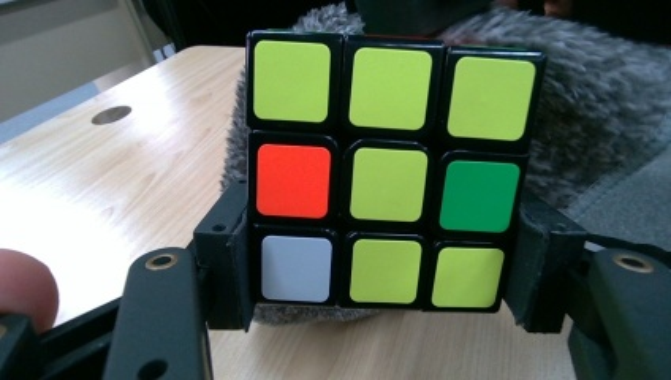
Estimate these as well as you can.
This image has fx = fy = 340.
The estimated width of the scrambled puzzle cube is 6 centimeters.
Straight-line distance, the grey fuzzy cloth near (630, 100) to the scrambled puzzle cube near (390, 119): 10 centimeters.
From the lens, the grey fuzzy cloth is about 11 centimeters away.
